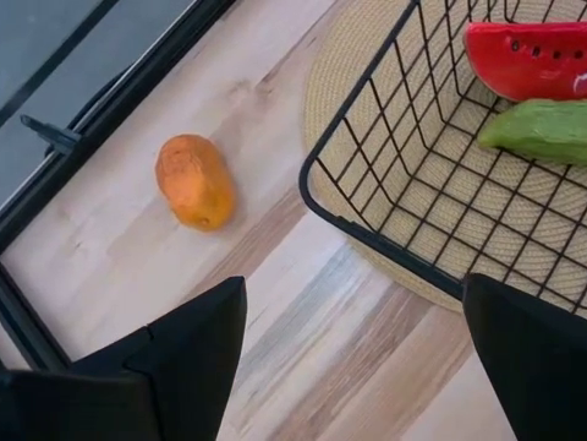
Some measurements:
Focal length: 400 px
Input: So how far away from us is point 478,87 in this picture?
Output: approx. 34 centimeters
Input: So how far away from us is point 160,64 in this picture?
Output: approx. 43 centimeters
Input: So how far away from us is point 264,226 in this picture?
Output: approx. 36 centimeters
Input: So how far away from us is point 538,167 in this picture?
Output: approx. 31 centimeters
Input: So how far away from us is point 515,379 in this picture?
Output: approx. 8 centimeters
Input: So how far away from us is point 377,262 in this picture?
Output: approx. 33 centimeters
